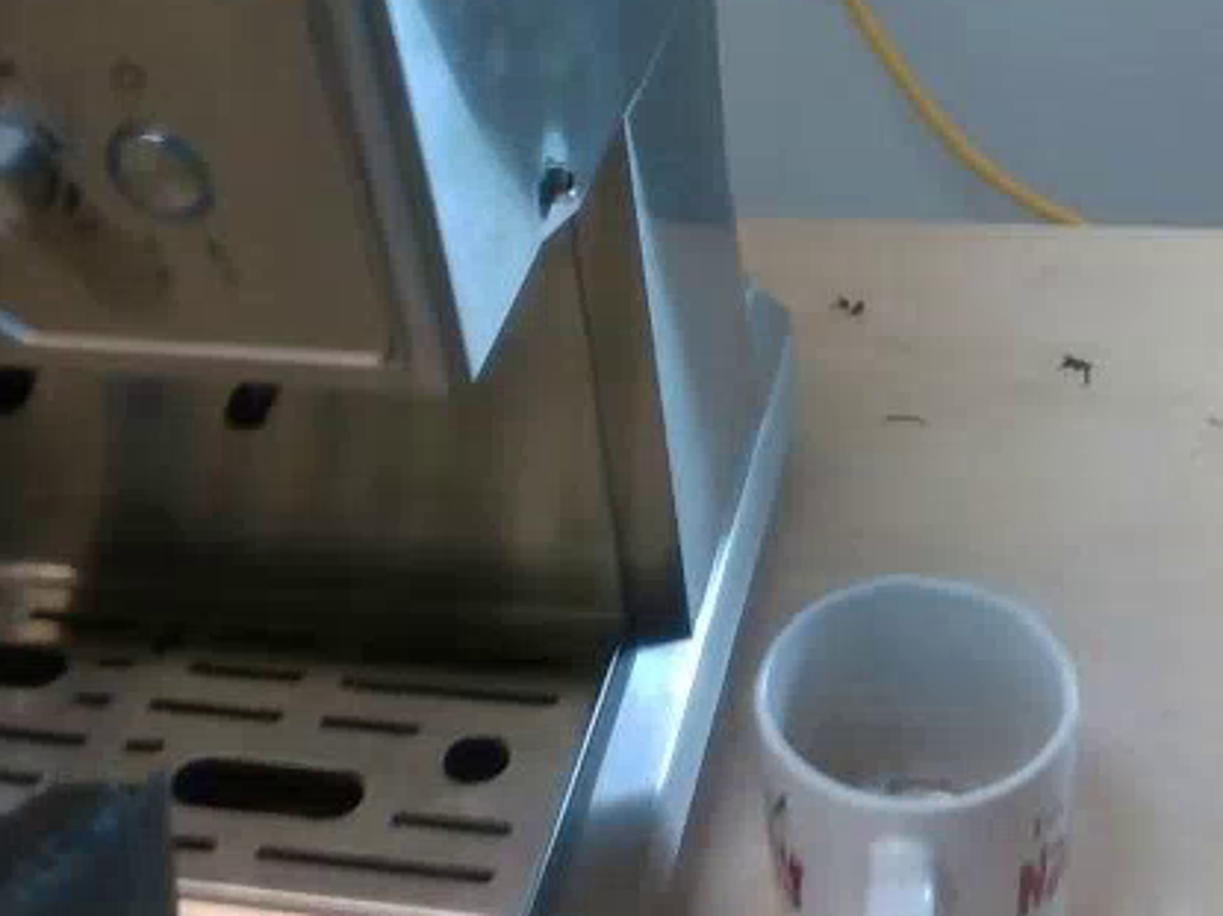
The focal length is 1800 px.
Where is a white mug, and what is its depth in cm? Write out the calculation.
Position in the image: (915, 740)
Edge pixels: (770, 843), (1068, 843)
Apparent span = 1068 - 770 = 298 px
True span ~ 7.6 cm
Distance from the camera = focal length * true span / apparent span = 1800 * 7.6 / 298 = 45.9 cm
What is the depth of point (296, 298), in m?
0.343
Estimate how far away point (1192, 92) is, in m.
1.304
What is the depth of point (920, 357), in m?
0.724
